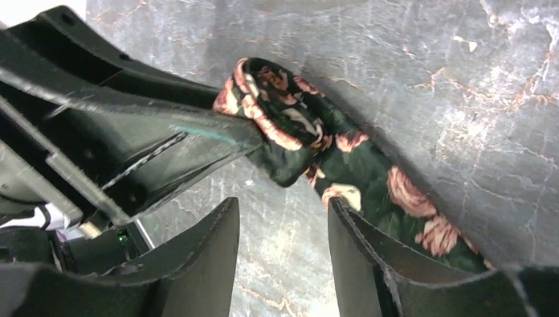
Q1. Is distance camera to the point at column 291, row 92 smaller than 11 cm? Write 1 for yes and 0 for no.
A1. 0

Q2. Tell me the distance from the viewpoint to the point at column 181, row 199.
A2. 30.8 cm

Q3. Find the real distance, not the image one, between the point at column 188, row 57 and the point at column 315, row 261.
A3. 18.1 cm

